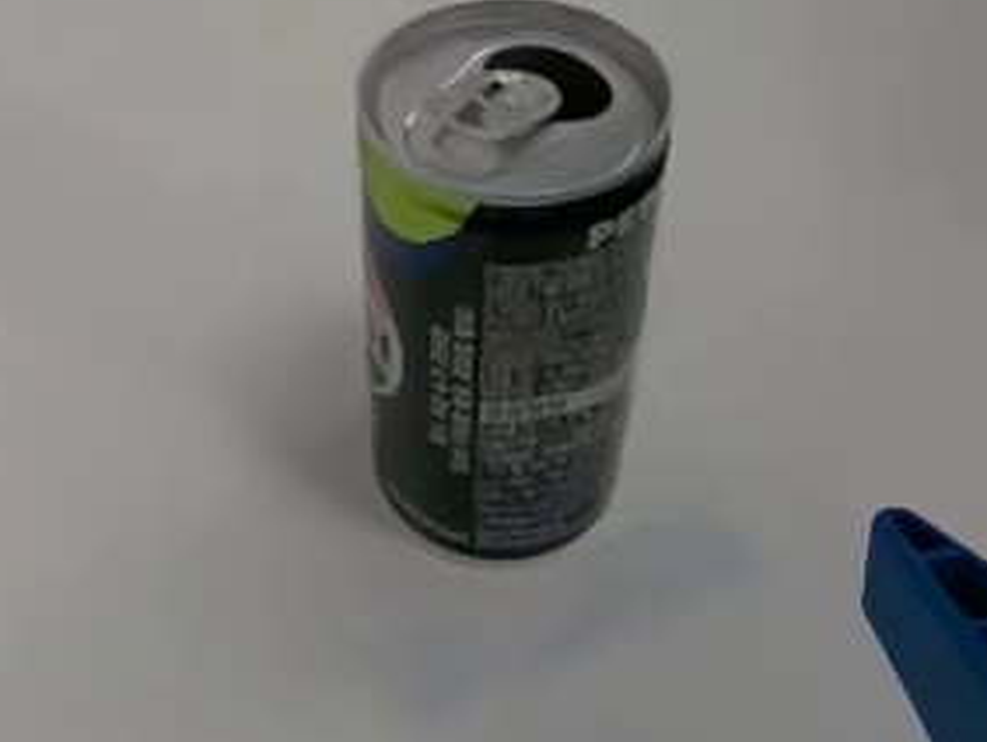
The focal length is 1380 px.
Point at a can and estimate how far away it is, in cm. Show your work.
Position in the image: (516, 274)
Endpoints: (365, 281), (649, 281)
Apparent span = 649 − 365 = 284 px
Real span ≈ 5.0 cm
Distance = focal length × real span ÷ apparent span = 1380 × 5.0 ÷ 284 = 24.3 cm
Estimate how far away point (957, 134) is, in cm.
36.4
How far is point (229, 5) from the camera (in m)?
0.42
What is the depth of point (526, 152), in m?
0.22
